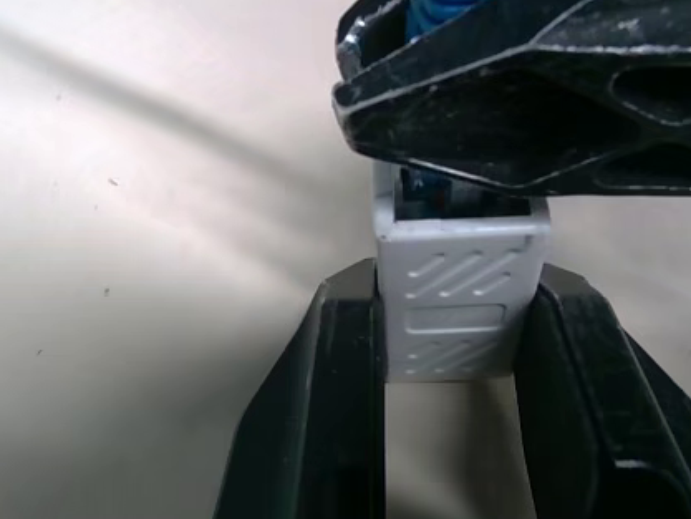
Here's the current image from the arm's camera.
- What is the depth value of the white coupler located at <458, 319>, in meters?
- The depth is 0.084 m.
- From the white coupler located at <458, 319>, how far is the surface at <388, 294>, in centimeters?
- Close to 1.0 cm.
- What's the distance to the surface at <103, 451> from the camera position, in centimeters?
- Somewhere near 9.5 cm.
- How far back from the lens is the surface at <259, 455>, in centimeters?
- Approximately 6.5 cm.
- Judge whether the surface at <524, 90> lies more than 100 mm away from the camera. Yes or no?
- No
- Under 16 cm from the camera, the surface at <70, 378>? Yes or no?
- Yes
